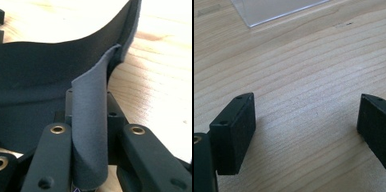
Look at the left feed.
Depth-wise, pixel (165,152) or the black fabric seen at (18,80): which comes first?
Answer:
Pixel (165,152)
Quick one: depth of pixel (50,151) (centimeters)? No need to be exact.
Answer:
About 6 cm
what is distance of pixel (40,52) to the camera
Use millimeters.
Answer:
About 195 mm
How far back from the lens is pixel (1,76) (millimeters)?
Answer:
About 193 mm
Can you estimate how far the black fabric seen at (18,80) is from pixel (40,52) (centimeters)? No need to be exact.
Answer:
About 4 cm
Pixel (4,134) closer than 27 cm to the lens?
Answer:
Yes
